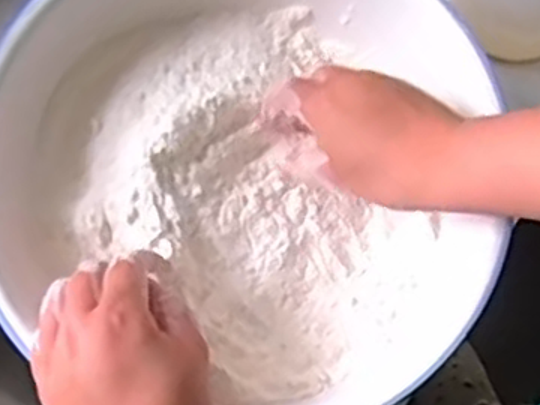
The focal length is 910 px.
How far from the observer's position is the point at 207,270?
0.59m

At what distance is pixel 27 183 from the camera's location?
569 mm

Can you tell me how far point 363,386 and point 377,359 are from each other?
1.20 inches

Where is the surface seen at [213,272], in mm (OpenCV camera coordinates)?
(-37, 46, 589)

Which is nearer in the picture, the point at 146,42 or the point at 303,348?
the point at 303,348

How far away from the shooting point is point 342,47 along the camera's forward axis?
0.64 metres

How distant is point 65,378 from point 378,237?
238 millimetres

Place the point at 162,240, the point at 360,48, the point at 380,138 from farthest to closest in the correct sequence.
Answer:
the point at 360,48 → the point at 162,240 → the point at 380,138

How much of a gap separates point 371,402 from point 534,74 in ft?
0.98

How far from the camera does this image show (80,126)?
0.62m

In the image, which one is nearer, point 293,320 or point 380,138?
point 380,138

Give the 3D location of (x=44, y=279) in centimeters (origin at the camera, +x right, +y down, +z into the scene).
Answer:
(-13.6, 4.7, 54.5)

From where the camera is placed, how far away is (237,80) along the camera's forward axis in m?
0.61

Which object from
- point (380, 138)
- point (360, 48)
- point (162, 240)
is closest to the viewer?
point (380, 138)

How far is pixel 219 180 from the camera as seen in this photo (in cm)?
59.3

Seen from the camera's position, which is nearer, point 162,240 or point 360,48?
point 162,240

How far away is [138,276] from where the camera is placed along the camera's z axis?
1.643 ft

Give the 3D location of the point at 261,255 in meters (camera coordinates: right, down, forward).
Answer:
(-0.006, 0.035, 0.596)

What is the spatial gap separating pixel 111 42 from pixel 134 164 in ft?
0.41

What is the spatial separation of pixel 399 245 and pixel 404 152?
0.402 ft

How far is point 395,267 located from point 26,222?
0.24 m

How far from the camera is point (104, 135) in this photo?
588mm

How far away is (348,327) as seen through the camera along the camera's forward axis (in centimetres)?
57.8
